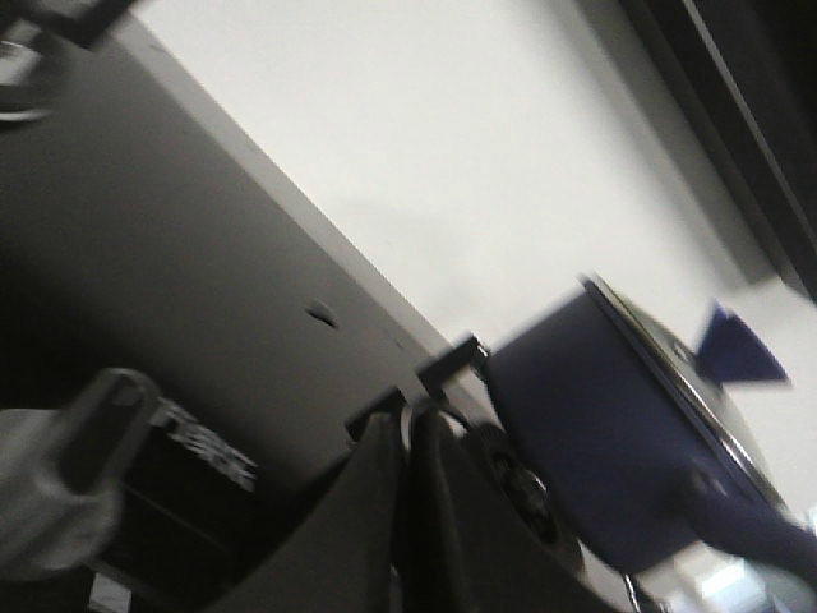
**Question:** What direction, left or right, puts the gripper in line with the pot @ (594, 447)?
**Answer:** Right

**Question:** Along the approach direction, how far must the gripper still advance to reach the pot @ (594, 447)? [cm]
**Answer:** 16.3 centimeters

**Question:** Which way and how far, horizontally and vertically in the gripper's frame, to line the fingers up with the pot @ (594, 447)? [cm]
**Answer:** Right by 9.3 centimeters, down by 11.3 centimeters

